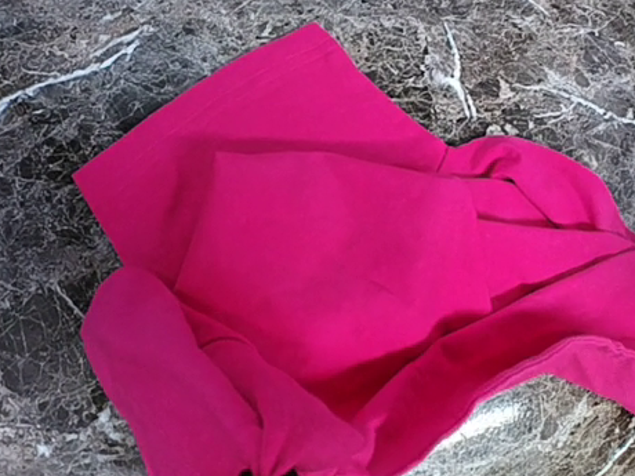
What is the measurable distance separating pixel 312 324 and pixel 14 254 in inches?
6.48

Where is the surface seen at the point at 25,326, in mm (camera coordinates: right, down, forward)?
(-156, 49, 218)

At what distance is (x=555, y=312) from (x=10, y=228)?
31.2cm

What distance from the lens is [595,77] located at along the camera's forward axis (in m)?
0.325

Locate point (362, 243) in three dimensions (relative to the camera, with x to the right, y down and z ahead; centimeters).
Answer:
(2.2, 0.3, 22.8)

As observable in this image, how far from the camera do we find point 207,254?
215 millimetres

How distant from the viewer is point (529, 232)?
0.264m

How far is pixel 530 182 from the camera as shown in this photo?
0.270m

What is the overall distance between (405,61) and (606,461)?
0.328 m

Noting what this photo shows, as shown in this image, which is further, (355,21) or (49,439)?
(355,21)

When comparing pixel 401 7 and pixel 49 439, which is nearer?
pixel 49 439

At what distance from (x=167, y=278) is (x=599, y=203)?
0.893 ft

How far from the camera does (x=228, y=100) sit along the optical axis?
0.249 meters

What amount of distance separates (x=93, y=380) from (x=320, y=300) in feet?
0.421

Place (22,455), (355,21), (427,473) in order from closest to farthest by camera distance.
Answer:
(22,455) → (427,473) → (355,21)

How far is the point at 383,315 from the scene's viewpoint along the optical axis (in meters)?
0.224

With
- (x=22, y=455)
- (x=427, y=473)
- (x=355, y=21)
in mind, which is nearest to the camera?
(x=22, y=455)

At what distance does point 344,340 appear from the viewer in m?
0.219

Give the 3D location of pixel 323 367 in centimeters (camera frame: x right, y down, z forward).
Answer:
(0.4, 6.1, 21.8)

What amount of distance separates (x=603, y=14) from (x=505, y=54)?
0.146 m

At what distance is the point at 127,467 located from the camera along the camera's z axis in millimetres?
222

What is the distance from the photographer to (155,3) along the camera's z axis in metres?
0.253

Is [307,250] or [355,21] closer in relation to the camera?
[307,250]
